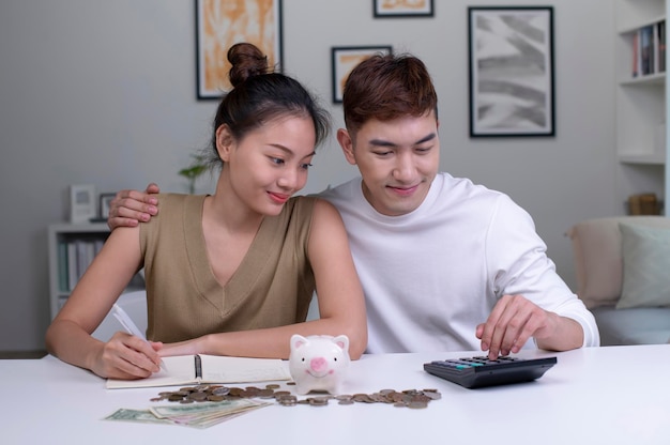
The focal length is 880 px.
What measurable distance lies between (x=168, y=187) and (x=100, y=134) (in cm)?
50

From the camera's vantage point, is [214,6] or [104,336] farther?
[214,6]

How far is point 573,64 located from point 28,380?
4196 millimetres

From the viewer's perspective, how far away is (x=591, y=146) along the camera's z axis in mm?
5082

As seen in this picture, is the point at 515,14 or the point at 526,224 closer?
the point at 526,224

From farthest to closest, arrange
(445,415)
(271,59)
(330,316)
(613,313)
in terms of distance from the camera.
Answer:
(271,59) > (613,313) > (330,316) > (445,415)

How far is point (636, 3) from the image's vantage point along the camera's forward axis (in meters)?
4.95

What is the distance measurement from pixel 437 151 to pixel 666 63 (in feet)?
9.95

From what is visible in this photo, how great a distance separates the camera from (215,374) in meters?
1.45

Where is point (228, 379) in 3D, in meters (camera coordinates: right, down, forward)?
(-0.17, 0.25, 1.42)

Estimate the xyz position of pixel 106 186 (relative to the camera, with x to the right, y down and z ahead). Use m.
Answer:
(-1.29, -0.20, 5.00)

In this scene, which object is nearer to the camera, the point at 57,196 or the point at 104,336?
the point at 104,336

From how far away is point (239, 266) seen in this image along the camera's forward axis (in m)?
1.87

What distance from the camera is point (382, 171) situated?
6.01 ft

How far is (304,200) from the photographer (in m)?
1.96

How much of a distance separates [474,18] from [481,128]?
0.62m

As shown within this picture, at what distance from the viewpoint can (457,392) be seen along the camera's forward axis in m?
1.33

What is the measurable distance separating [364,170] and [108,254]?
1.86ft

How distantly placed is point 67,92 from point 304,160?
3570mm

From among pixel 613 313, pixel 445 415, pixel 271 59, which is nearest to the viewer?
pixel 445 415

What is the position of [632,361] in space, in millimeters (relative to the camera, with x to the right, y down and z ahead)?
(519, 242, 1542)

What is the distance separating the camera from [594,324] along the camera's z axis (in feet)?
5.84

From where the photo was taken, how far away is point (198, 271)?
6.11ft
